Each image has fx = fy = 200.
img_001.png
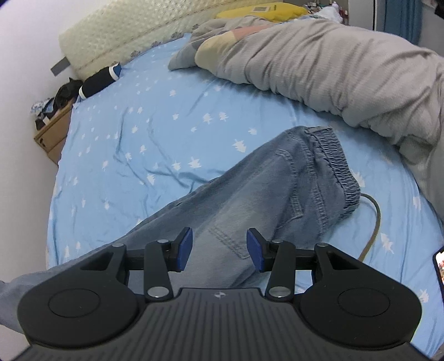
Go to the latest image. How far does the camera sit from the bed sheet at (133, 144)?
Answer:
58.6 centimetres.
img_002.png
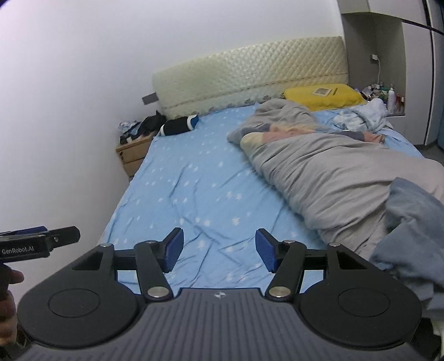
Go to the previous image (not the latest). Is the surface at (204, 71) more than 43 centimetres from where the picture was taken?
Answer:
Yes.
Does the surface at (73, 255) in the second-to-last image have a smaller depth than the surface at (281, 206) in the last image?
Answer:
Yes.
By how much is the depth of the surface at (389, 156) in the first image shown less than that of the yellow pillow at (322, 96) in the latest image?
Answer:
88.5 centimetres.
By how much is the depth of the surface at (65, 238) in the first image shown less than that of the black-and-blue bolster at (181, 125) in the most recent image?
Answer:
106.4 centimetres.
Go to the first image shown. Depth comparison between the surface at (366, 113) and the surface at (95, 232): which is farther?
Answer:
The surface at (95, 232).
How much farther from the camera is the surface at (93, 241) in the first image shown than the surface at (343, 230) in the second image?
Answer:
6.1 centimetres.
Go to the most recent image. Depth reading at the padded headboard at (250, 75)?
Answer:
146.5 centimetres.
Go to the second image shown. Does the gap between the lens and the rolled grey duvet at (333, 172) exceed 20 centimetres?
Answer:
Yes.
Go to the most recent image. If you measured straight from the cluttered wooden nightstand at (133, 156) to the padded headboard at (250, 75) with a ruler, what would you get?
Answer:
117.2 centimetres.
